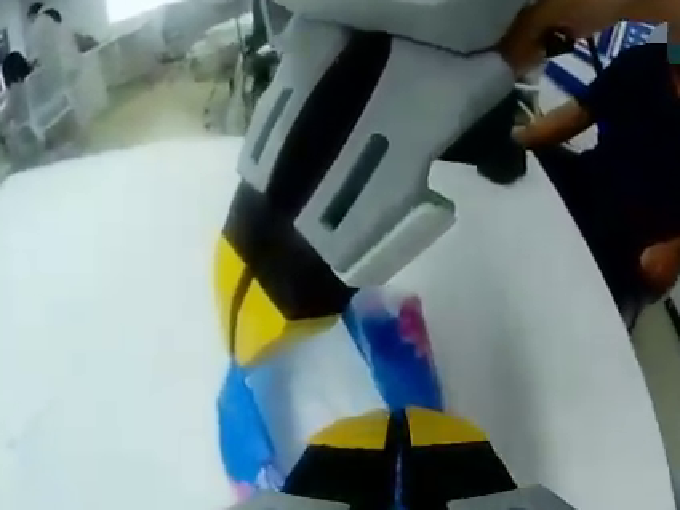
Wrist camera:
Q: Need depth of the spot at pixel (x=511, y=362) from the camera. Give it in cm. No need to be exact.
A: I'd estimate 23cm.
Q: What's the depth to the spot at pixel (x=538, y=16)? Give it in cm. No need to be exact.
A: Close to 6cm.
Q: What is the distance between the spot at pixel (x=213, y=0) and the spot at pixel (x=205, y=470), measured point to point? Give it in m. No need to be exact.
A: Looks like 4.34m.
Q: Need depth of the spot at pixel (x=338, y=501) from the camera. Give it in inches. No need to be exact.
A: 2in, roughly.
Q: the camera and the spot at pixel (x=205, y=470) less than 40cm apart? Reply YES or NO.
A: YES
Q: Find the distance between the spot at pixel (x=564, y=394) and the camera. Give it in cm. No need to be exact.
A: Roughly 20cm from the viewpoint.
